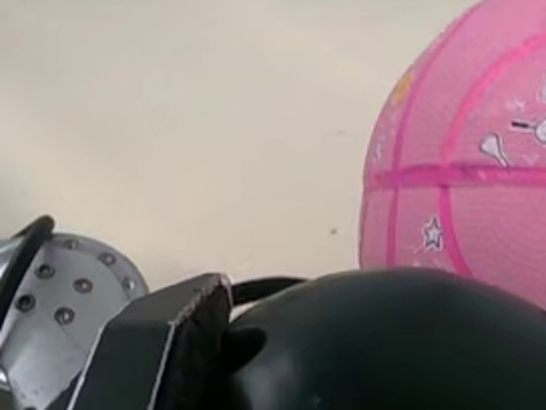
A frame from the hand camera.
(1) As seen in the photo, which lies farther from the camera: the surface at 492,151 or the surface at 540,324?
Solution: the surface at 492,151
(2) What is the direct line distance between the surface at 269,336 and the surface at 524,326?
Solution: 2.8 cm
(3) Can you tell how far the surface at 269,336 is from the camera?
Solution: 8.3 cm
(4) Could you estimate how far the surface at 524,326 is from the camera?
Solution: 8.3 cm
